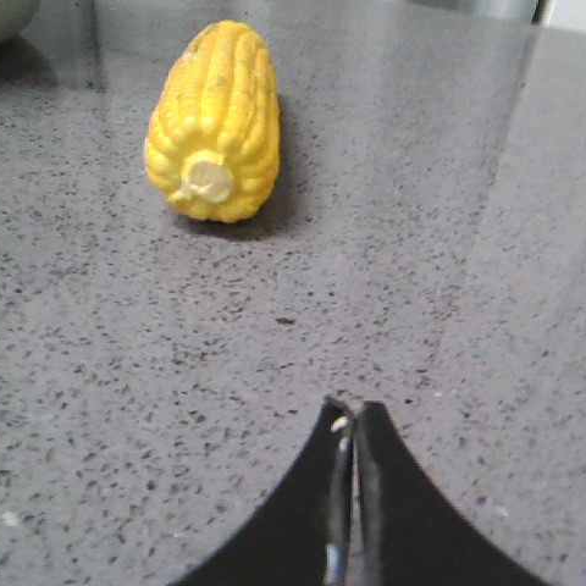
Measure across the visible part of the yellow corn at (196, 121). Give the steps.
Real size ≈ 5.0 cm
Endpoints: (150, 121), (278, 121)
Apparent size = 278 − 150 = 128 px
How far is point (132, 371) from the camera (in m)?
0.173
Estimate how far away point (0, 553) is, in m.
0.128
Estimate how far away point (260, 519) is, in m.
0.077
